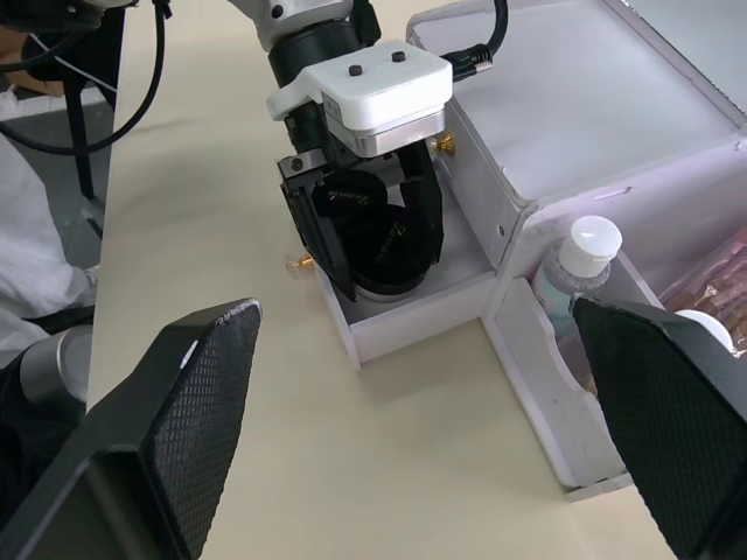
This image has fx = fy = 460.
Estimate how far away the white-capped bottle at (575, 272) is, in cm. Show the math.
True size ≈ 3.0 cm
Edges: (546, 252), (599, 289)
Size in pixels = sqrt((599 - 546)^2 + (289 - 252)^2) = 65 px
Distance from the camera = focal length * true size / size in pixels = 460 * 3.0 / 65 = 21.2 cm
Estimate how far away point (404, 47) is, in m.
0.182
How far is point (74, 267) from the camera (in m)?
1.005
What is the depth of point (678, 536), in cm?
6.9
